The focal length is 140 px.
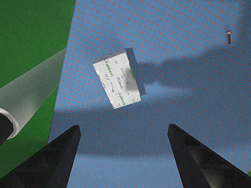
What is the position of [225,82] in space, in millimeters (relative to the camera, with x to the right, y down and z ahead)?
(195, -22, 272)

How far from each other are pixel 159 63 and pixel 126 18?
91mm

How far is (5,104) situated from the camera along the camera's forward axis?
265 millimetres

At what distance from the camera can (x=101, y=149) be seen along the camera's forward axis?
1.139 feet

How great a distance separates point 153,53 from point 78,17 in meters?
0.13

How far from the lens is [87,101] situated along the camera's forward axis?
27.7cm

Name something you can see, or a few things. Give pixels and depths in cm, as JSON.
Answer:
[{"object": "box", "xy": [117, 79], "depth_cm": 22.7}, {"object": "bolt", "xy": [228, 36], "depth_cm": 22.5}]

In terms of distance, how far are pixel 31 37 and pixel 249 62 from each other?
4.045ft

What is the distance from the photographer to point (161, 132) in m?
0.33

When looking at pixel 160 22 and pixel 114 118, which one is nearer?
pixel 160 22

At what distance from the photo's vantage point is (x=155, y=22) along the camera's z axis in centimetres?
21.5

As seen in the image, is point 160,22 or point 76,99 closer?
point 160,22

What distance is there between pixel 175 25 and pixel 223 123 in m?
0.25

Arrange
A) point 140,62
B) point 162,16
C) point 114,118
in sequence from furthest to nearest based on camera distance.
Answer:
point 114,118 > point 140,62 > point 162,16

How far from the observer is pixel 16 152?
1.58m

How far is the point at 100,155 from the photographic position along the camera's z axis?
358 millimetres

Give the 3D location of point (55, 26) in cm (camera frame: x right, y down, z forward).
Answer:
(-49.3, -47.3, 98.4)

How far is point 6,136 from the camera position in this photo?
0.842ft
